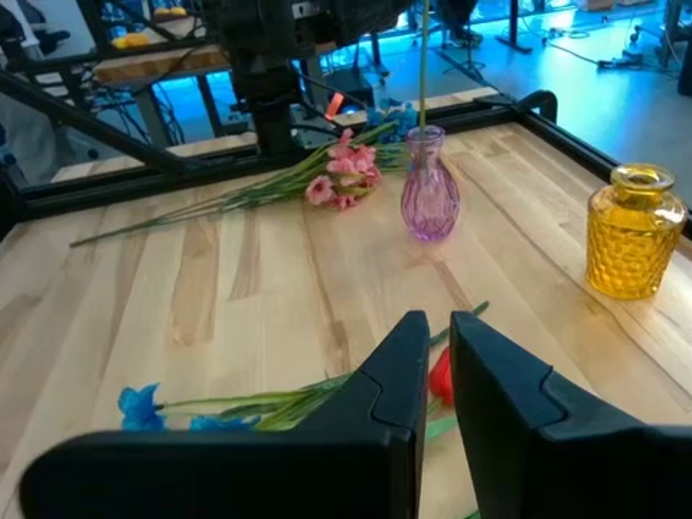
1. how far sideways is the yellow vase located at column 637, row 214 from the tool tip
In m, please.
Right 0.166 m.
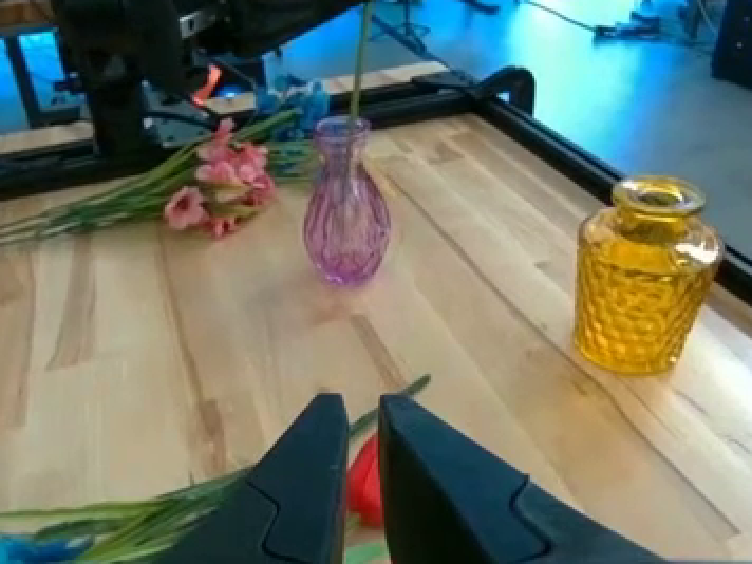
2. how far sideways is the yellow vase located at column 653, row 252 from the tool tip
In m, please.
Right 0.165 m.
